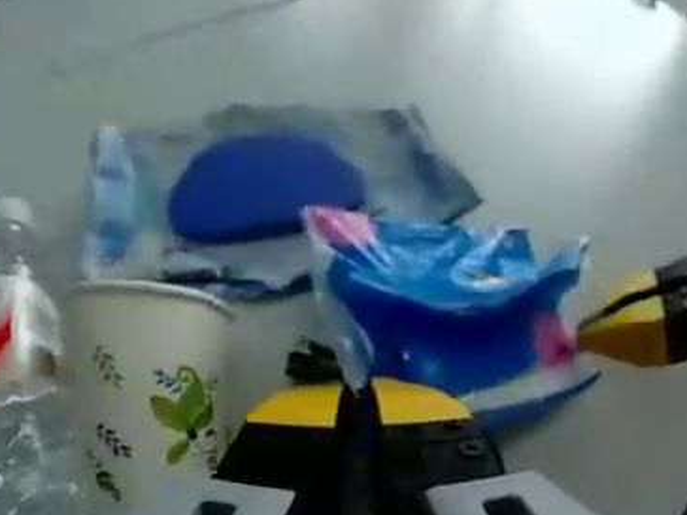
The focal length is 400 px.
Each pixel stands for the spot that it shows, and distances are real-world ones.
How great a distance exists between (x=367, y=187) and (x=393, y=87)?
12.4 centimetres

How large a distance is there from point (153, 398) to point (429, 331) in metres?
0.095

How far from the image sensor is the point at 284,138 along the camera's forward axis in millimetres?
236

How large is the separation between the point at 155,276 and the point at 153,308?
2.93 inches

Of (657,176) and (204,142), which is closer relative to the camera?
(204,142)

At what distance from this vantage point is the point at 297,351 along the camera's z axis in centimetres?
17.7

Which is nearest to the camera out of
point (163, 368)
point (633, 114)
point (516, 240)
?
point (163, 368)

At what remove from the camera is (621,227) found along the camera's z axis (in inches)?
9.43

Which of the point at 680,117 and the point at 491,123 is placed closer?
the point at 491,123

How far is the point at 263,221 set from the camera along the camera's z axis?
204mm

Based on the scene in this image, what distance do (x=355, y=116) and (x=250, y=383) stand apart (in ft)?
0.588

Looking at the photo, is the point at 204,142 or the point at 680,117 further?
the point at 680,117

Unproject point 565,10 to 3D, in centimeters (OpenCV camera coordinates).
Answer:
(38.0, -40.8, 50.7)

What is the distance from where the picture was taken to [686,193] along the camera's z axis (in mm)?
272

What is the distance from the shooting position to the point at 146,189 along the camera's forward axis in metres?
0.206

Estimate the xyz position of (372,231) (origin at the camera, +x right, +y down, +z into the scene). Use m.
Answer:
(0.012, -0.011, 0.163)

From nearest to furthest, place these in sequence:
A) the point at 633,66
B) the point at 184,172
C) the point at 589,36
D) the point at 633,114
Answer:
the point at 184,172, the point at 633,114, the point at 633,66, the point at 589,36

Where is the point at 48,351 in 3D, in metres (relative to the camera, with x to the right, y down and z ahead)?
(-0.118, 0.042, 0.126)

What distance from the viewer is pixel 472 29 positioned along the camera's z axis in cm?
38.7

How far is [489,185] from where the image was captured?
0.246 m

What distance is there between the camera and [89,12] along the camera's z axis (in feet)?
1.199

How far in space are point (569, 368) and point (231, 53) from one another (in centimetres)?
34.4

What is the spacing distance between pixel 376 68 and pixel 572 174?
0.183m
